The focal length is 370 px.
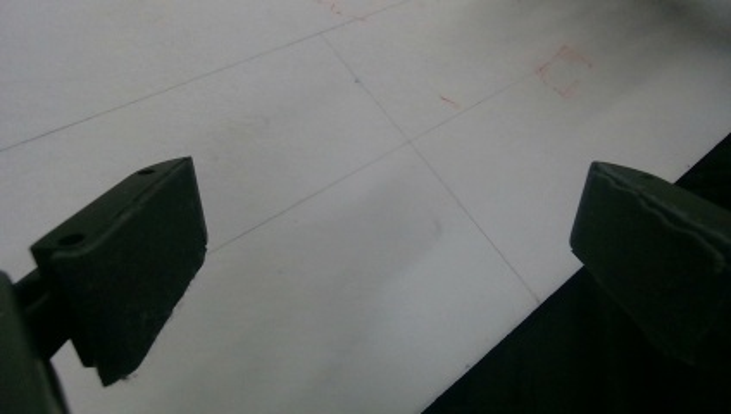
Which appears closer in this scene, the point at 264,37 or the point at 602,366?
the point at 602,366

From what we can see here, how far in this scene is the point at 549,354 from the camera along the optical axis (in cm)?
17.2

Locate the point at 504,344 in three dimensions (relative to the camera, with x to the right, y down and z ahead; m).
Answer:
(0.065, 0.063, 0.171)

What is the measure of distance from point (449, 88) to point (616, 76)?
0.432 feet

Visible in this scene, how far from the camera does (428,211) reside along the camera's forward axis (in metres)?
0.193

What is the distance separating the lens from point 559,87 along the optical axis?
248 mm

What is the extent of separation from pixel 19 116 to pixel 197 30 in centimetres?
9.8

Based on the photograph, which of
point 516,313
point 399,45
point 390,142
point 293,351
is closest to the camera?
point 293,351

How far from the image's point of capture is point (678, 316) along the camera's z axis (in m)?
0.063

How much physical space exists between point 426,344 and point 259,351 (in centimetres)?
7.2

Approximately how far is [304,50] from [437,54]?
3.35 inches

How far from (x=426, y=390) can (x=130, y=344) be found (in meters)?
0.127

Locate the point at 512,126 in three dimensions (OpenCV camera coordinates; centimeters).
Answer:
(9.1, -4.8, 22.6)

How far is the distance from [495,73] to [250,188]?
173 millimetres

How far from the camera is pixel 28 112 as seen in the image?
177mm

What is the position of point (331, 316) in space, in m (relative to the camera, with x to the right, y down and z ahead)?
(-0.014, 0.048, 0.162)

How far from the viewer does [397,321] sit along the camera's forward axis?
0.546 ft

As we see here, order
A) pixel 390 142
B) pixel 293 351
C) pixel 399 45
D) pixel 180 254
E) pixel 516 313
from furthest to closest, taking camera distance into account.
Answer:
pixel 399 45
pixel 390 142
pixel 516 313
pixel 293 351
pixel 180 254

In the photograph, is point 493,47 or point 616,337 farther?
point 493,47

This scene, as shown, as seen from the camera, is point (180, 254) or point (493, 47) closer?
point (180, 254)

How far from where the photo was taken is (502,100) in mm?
234

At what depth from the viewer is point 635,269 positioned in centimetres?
7.1

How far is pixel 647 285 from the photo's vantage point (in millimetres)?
69
